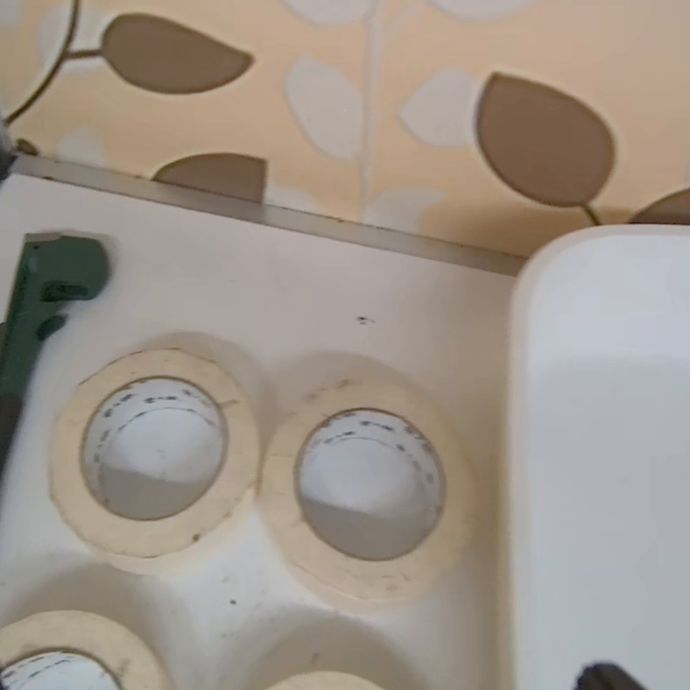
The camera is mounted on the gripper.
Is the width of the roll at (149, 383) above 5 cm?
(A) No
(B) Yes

B

